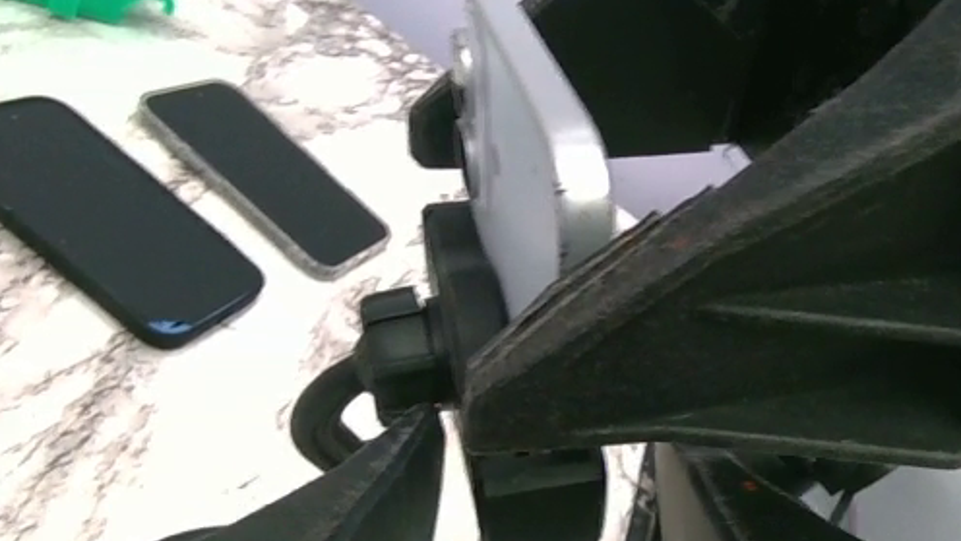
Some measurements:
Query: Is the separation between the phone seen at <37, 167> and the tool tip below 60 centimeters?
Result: yes
